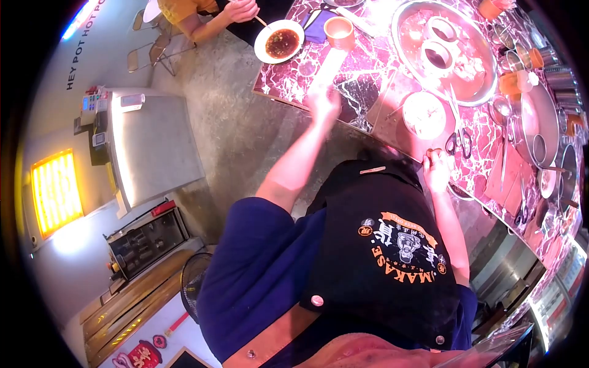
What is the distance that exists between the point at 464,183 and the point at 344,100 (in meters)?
0.506

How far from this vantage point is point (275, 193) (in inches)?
15.65

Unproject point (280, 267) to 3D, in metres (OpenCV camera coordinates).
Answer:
(-0.034, 0.096, 0.208)

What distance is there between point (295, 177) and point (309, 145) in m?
0.092

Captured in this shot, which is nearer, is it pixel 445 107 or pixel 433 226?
pixel 433 226

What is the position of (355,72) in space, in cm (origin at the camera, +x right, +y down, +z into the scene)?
(14.5, -36.1, 50.4)

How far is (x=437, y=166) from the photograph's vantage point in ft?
1.475

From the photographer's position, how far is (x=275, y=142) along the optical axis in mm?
1514

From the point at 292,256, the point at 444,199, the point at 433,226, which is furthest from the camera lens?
the point at 444,199

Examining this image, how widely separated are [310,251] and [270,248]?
0.052 metres

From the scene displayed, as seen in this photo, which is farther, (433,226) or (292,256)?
(433,226)

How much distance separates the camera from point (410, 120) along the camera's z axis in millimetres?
456

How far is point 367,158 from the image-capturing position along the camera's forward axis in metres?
1.307

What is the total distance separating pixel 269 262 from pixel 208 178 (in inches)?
75.81

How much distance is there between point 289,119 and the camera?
1.400 meters

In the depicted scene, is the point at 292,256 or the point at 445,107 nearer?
the point at 292,256

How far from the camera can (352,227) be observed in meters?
0.268

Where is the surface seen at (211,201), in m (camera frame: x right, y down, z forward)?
(-1.102, 0.165, 1.911)

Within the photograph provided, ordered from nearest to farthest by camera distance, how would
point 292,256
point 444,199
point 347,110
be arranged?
point 292,256 → point 444,199 → point 347,110

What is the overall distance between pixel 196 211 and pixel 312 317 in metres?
2.386

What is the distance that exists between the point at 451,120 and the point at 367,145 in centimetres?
88.3

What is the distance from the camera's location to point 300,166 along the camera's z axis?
0.438m

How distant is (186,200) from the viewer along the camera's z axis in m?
2.127
